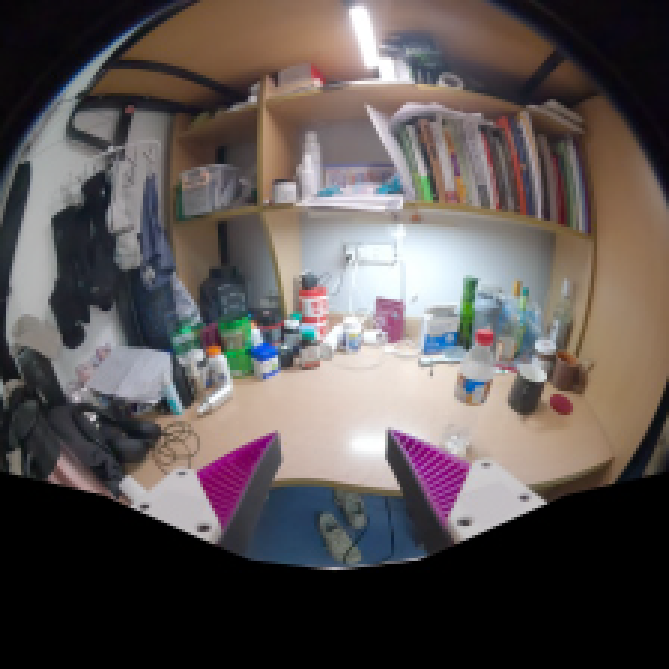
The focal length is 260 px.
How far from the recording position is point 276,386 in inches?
27.34

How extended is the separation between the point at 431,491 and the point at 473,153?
2.341 feet

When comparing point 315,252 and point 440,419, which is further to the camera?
point 315,252

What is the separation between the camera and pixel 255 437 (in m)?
0.508

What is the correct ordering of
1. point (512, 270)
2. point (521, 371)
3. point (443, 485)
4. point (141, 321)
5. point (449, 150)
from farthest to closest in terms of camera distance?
point (512, 270) > point (141, 321) > point (521, 371) > point (449, 150) > point (443, 485)

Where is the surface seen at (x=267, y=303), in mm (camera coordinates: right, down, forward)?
(-259, -112, 955)

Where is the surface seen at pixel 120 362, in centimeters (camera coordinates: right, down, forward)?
(-51.5, 7.1, 45.8)

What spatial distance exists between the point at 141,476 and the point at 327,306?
801 mm

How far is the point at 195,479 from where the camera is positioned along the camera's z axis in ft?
0.268

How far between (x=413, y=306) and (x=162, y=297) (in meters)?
0.922

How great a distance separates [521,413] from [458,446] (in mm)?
255

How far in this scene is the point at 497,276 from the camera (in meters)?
0.913

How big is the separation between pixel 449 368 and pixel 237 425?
0.620m

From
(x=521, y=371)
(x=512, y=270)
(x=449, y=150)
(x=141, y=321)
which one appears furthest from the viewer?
(x=512, y=270)

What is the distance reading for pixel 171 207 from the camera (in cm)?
66.7

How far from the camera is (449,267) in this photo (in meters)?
0.948

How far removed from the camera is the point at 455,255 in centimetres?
92.4

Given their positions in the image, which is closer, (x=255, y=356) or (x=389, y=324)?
(x=255, y=356)

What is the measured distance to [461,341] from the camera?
836mm

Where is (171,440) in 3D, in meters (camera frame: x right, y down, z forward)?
(-0.374, 0.245, 0.468)

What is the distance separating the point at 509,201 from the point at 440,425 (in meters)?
0.585

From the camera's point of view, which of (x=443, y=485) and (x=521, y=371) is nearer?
(x=443, y=485)

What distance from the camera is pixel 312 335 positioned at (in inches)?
29.66
